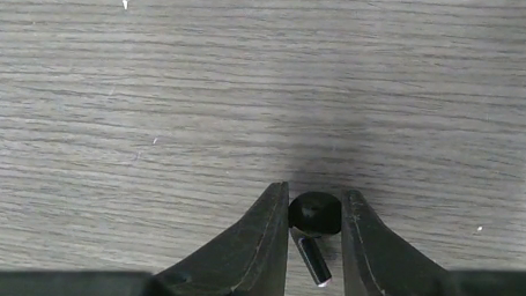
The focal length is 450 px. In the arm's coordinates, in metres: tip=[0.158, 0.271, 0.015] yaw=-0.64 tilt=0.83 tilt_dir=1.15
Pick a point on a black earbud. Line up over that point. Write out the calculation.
Black earbud: at (315, 213)
Going straight down, the gripper lands at: (314, 204)
Gap right in the image: about 0.001 m
Gap up in the image: about -0.002 m
Image right, in the arm's axes = (cos(yaw), sin(yaw)) = (cos(-0.64), sin(-0.64)) = (0.802, -0.597)
Image up, in the arm's axes = (-sin(yaw), cos(yaw)) = (0.597, 0.802)
Move = gap right * image right + gap up * image up = 0.001 * (0.802, -0.597) + (-0.002) * (0.597, 0.802) = (0.000, -0.002) m
New position = tip + move = (0.158, 0.271) + (0.000, -0.002) = (0.158, 0.269) m
Distance to move = sqrt(0.000^2 + (-0.002)^2) = 0.002 m
Lined up before moving (within 0.02 m)? 0.002 < 0.02, so yes
